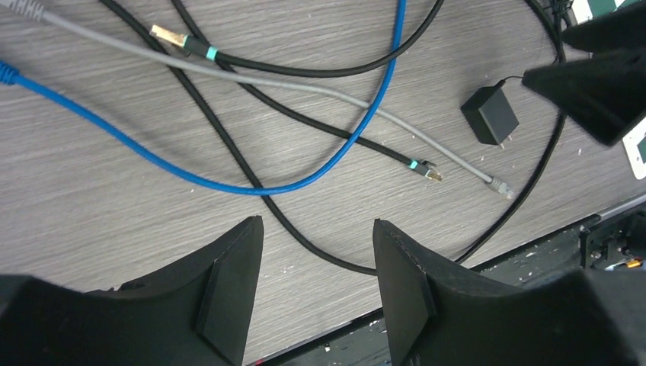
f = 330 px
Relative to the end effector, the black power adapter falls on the right.
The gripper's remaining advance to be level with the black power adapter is 17.2 cm.
